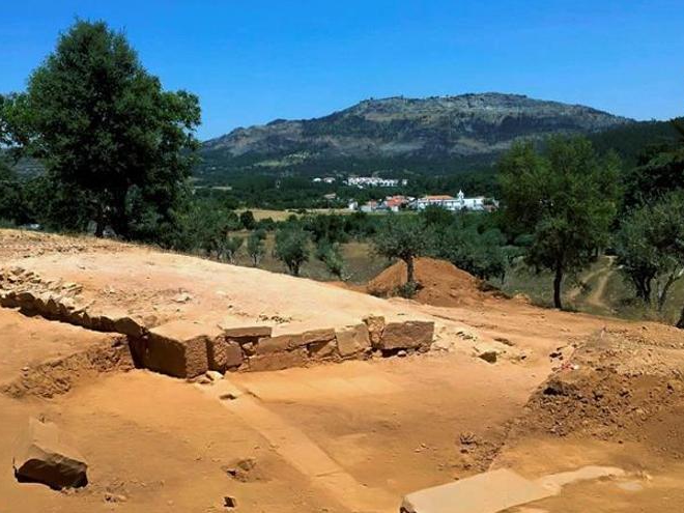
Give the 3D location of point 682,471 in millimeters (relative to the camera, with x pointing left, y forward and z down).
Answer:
(-3362, 7034, 2124)

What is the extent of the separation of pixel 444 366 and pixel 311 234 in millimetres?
56783

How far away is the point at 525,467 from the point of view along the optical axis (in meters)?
7.02

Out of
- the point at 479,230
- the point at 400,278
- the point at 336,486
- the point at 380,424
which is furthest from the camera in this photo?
the point at 479,230

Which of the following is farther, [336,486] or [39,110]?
[39,110]

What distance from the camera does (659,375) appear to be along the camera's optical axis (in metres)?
8.69

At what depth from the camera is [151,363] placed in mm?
9454

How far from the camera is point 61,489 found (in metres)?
5.84

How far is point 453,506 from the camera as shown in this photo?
5.51m

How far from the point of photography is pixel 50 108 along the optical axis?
19002mm

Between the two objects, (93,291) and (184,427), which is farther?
(93,291)

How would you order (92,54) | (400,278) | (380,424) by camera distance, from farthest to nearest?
1. (400,278)
2. (92,54)
3. (380,424)

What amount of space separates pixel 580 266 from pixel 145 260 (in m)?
16.3

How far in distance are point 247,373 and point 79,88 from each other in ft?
41.7

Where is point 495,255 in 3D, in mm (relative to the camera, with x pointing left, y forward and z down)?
(-9261, 42244, -60)

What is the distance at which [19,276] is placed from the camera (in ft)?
38.8

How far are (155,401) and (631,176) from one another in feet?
159

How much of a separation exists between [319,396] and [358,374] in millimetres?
1194

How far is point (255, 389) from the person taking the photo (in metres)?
9.25

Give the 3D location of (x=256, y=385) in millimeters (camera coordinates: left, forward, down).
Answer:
(1177, 9423, 1767)

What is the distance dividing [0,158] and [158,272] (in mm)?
15090

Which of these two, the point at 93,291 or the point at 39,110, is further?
the point at 39,110

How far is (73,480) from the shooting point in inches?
233
